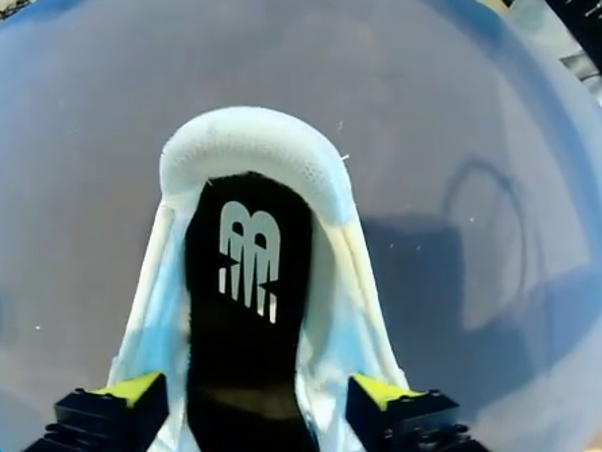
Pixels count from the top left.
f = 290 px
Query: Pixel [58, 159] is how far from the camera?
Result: 159 millimeters, roughly.
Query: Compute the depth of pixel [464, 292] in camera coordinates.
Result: About 186 millimeters.
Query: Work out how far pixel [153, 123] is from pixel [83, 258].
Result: It's about 108 millimeters.
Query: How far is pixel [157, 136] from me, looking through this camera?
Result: 168 millimeters, roughly.
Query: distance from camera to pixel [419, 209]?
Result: I'd say 184 millimeters.
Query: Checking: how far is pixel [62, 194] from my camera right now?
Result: About 159 millimeters.
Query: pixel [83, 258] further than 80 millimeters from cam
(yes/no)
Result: Yes
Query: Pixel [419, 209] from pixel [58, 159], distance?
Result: It comes to 269 millimeters.
